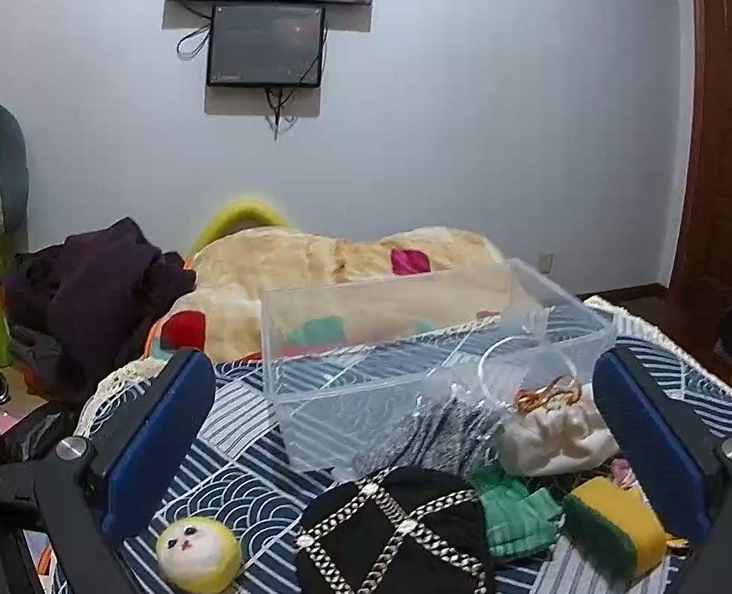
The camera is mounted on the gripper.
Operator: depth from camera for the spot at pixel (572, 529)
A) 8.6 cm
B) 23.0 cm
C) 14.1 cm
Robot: B)
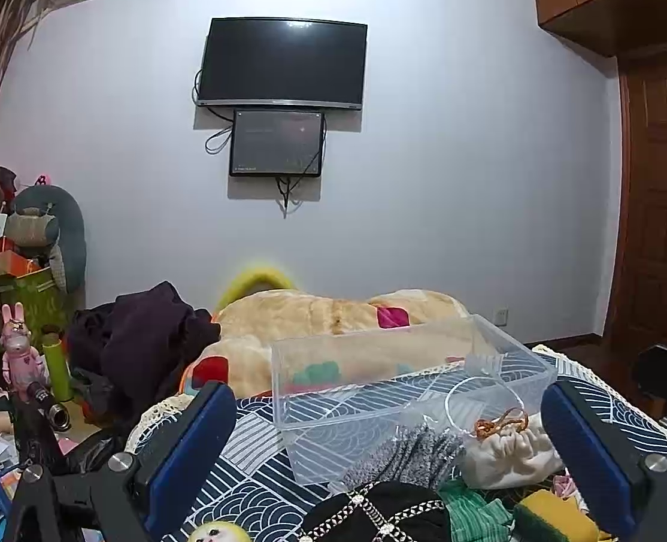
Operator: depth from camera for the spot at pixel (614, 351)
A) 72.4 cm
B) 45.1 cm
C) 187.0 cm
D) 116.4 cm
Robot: C)
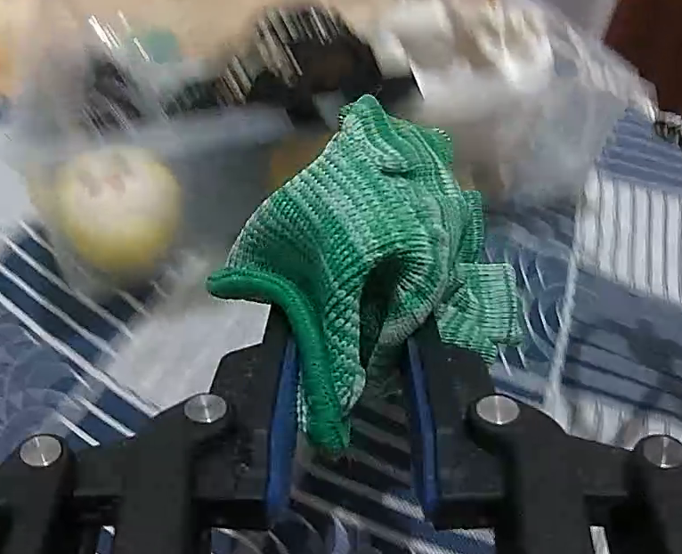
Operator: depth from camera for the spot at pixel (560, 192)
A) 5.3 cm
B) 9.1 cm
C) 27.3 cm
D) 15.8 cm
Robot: C)
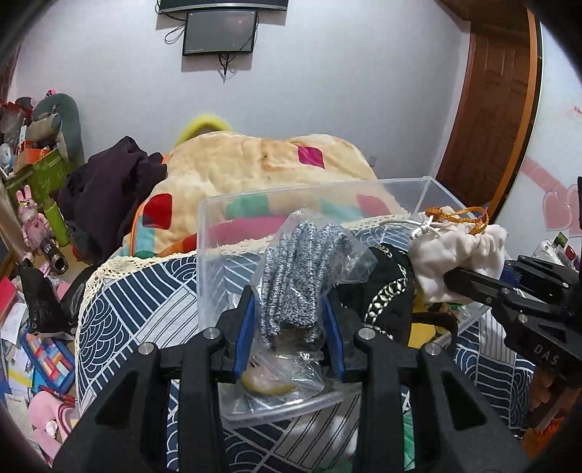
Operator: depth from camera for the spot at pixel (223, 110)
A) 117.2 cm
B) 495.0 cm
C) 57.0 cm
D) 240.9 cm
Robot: A)
